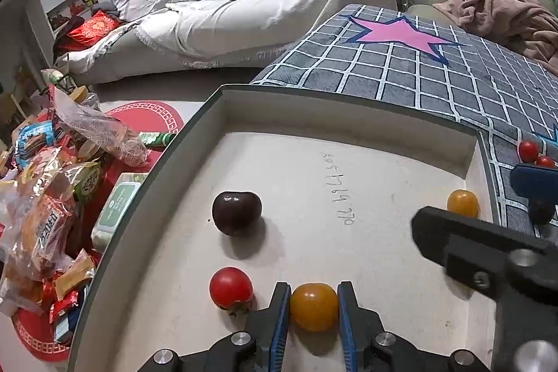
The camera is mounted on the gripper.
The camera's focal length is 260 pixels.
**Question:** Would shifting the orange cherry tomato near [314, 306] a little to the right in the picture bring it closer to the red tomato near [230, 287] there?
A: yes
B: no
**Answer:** B

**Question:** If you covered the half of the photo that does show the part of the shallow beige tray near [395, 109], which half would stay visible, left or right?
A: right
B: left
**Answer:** B

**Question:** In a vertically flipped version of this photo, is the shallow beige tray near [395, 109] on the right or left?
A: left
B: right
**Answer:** B

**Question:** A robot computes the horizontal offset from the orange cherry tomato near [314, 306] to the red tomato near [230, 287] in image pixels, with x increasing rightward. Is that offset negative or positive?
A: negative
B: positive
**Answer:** A

